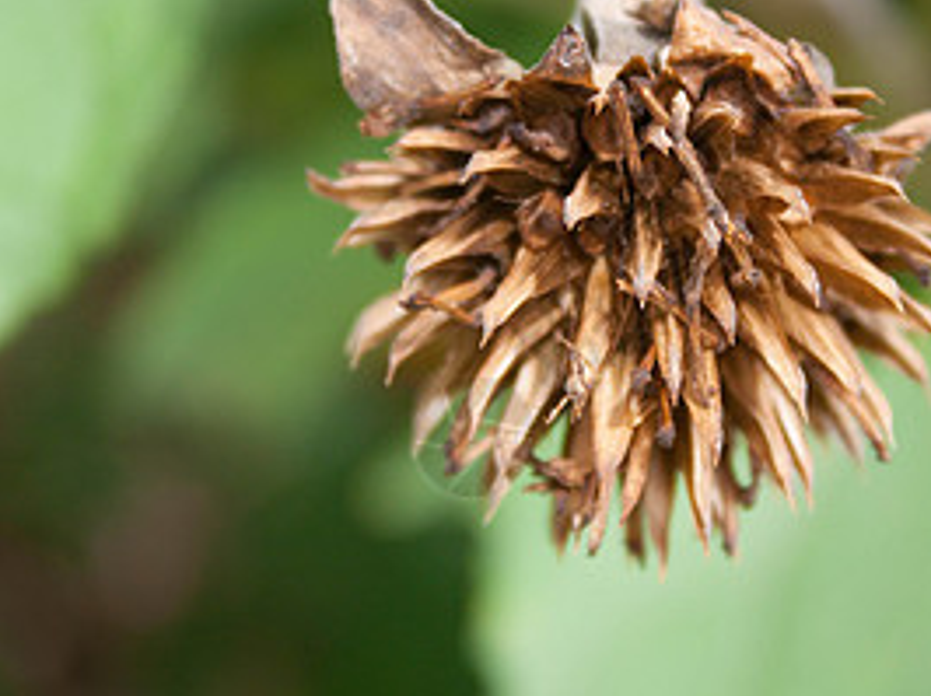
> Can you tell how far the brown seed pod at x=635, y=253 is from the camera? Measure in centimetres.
Maybe 10.7cm.
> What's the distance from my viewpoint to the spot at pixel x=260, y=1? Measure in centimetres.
It's about 20.3cm away.
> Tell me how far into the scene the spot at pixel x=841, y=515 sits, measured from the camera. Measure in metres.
Maybe 0.161m.
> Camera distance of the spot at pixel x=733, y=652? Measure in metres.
Somewhere near 0.156m.
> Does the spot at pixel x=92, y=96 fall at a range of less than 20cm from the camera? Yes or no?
Yes
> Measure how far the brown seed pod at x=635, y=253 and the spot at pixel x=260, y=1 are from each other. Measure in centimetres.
roughly 10.4cm
